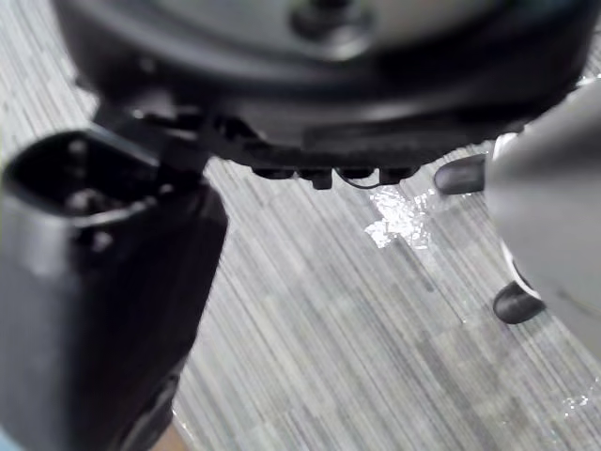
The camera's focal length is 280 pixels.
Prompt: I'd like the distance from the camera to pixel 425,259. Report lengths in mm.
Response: 609 mm.

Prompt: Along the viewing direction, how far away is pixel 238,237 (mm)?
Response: 771 mm.

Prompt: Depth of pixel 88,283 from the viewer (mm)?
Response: 41 mm.

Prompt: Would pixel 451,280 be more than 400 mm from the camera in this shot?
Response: Yes.

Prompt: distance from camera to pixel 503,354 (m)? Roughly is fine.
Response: 0.59 m.

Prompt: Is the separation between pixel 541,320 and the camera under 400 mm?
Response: No.

